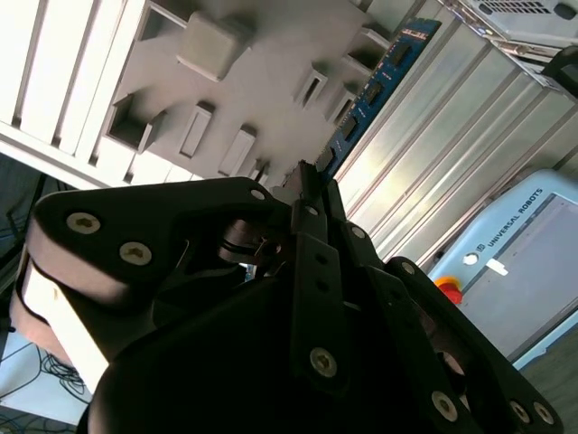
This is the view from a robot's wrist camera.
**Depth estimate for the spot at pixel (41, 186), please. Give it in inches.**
43.0

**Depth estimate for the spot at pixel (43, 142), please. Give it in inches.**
14.7

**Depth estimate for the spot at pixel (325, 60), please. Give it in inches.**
12.8

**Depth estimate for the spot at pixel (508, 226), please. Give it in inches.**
15.1

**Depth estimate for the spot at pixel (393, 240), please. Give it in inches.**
17.2

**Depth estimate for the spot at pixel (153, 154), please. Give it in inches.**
14.7

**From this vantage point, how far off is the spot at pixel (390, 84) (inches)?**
5.7

